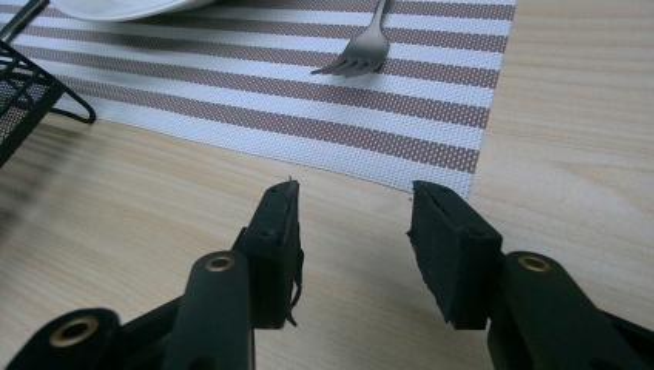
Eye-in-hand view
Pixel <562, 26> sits 16.0 centimeters from the camera.
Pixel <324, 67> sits 18.2 centimeters from the camera.
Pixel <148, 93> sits 20.7 centimeters from the camera.
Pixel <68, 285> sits 15.7 centimeters from the camera.
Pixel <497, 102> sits 14.9 centimeters from the camera.
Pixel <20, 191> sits 19.4 centimeters from the camera.
